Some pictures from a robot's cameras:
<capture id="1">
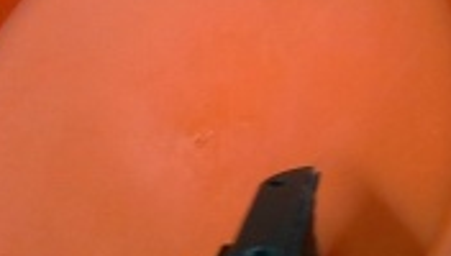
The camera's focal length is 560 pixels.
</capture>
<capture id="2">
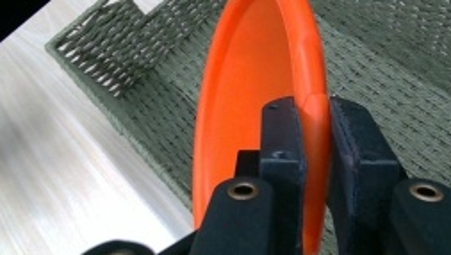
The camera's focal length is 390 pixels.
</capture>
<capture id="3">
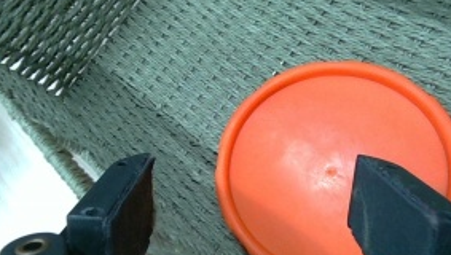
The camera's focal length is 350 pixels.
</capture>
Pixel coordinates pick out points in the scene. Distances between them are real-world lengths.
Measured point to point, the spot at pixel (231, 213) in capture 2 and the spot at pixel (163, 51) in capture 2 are 40.6cm apart.
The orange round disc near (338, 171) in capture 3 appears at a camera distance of 22.0cm.
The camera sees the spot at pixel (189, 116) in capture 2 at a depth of 42.1cm.
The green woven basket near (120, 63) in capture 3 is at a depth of 35.9cm.
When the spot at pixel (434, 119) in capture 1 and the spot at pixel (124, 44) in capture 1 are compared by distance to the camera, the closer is the spot at pixel (434, 119) in capture 1.
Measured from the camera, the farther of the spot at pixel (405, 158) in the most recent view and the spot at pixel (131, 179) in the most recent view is the spot at pixel (405, 158) in the most recent view.
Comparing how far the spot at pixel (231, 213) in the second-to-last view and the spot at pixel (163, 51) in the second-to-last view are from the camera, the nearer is the spot at pixel (231, 213) in the second-to-last view.
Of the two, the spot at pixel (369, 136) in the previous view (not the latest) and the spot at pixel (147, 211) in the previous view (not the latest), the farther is the spot at pixel (147, 211) in the previous view (not the latest).
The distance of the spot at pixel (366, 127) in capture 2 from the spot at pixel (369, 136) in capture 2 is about 0.5cm.
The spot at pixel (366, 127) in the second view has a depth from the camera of 8.4cm.
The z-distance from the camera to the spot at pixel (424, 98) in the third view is 20.7cm.
